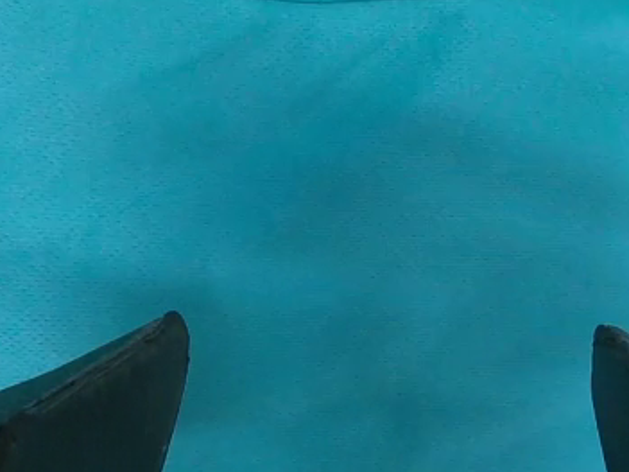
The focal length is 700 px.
<question>What is the direct line distance between the point at <387, 383> and the point at <133, 29>? Answer in centimeters.</question>
<answer>~11.2 cm</answer>
<question>How far off is the point at <387, 383> from whoever took this picture? Answer in centimeters.</question>
<answer>~19.5 cm</answer>
<question>Depth of the point at <124, 126> from the viewer? Answer in centimeters.</question>
<answer>~18.0 cm</answer>
<question>Is the point at <395, 456> nearer the camera than the point at <172, 406>, or is it the reverse?</question>
<answer>the point at <172, 406></answer>
